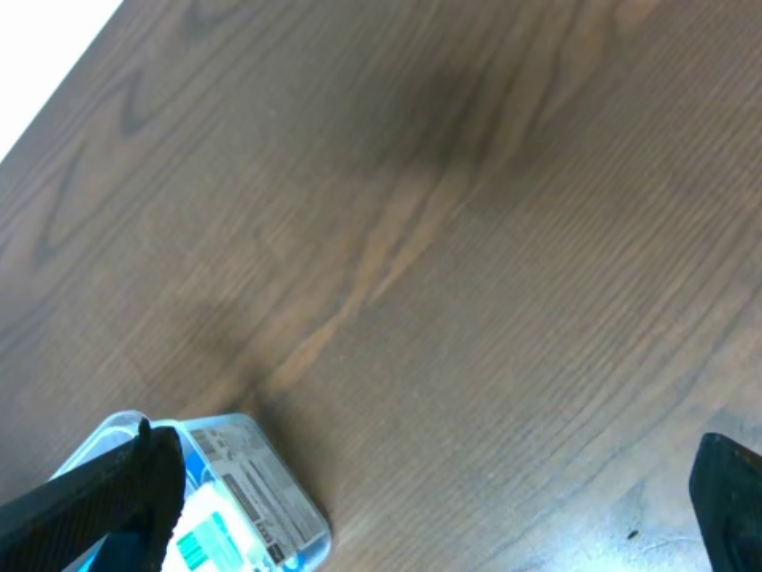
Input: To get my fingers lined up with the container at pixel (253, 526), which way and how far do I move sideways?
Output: 9.9 cm left
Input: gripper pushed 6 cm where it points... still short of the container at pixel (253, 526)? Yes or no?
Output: yes
